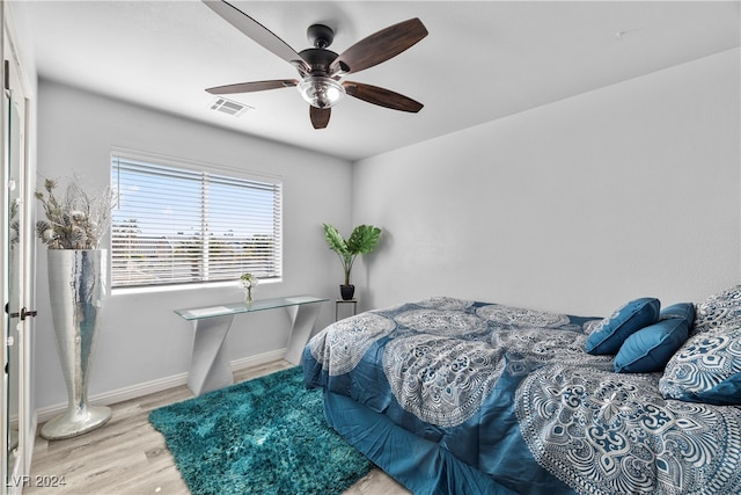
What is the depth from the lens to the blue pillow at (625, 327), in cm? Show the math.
Edge pixels: (588, 353), (658, 298)
Real size across the view ≈ 45.6 cm
Apparent size = √((658 − 588)² + (353 − 298)²) = 89 px
Focal length ≈ 320 px
Distance = focal length × real size ÷ apparent size = 320 × 45.6 ÷ 89 = 164.0 cm
